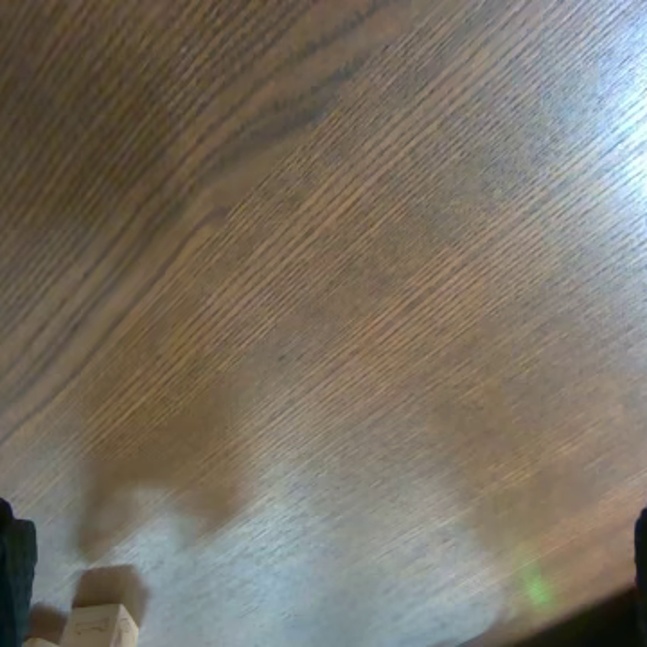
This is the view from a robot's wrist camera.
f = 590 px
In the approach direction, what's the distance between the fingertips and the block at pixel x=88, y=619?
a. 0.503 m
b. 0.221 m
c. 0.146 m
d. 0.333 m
c
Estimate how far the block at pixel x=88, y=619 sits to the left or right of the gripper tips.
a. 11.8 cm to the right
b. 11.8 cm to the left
b
